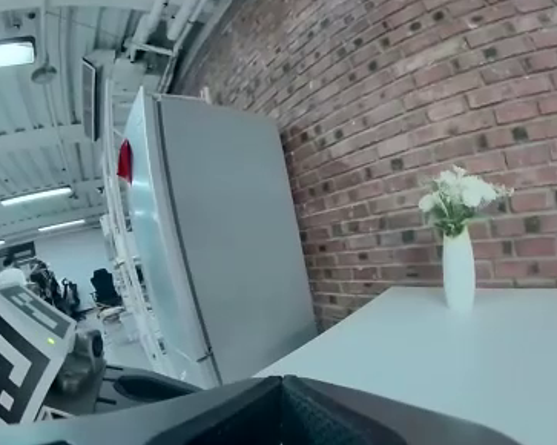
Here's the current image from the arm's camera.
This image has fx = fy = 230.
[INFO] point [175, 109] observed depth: 70 centimeters
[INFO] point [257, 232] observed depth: 83 centimeters
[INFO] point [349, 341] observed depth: 43 centimeters
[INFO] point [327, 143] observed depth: 90 centimeters
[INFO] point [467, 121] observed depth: 53 centimeters
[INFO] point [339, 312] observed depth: 92 centimeters
